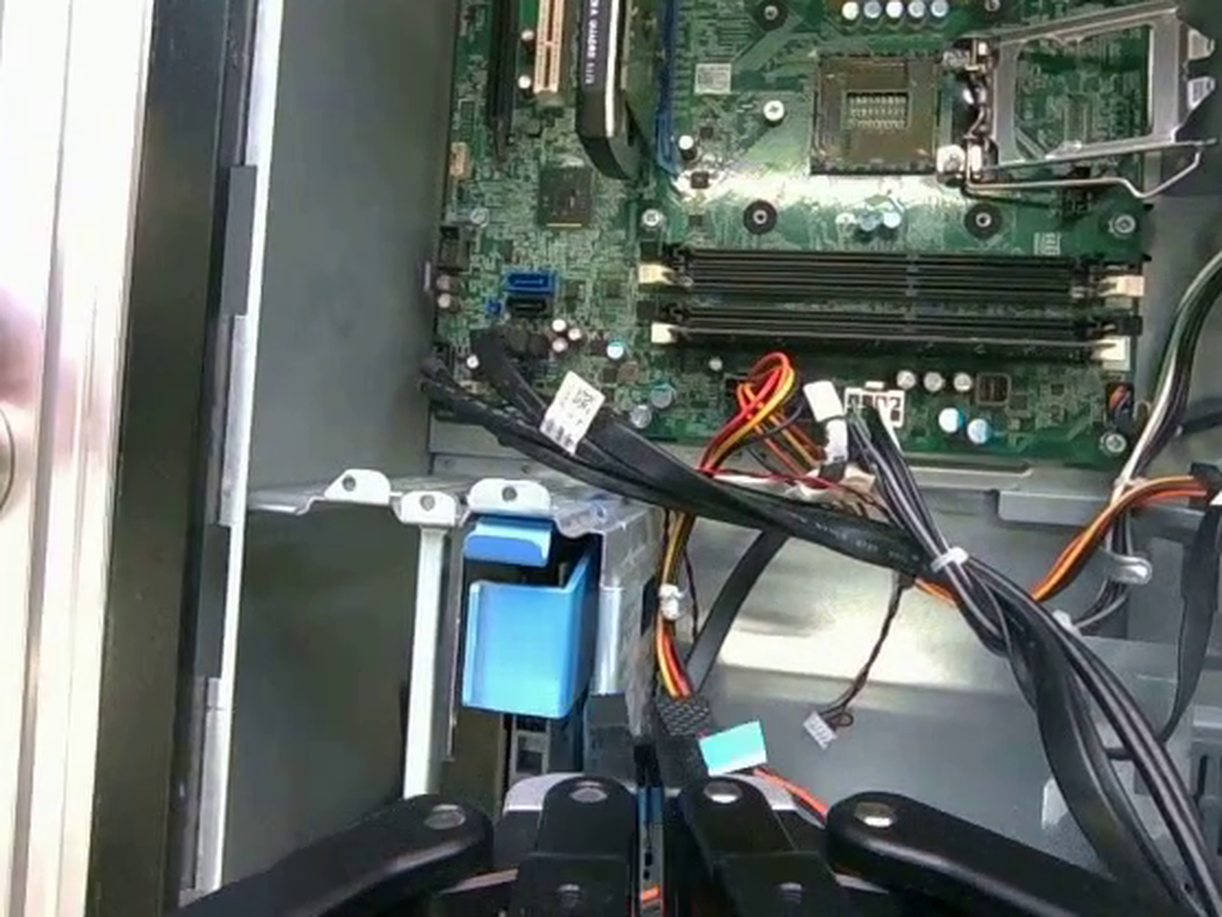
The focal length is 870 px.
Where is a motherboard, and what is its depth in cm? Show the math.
Pixel: (856, 148)
Edges: (452, 120), (1154, 170)
Size in the image = sqrt((1154 - 452)^2 + (170 - 120)^2) = 704 px
Real size ≈ 24.2 cm
Distance = focal length * real size / size in the image = 870 * 24.2 / 704 = 29.9 cm
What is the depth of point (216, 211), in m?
0.180
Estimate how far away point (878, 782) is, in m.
0.310
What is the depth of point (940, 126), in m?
0.298
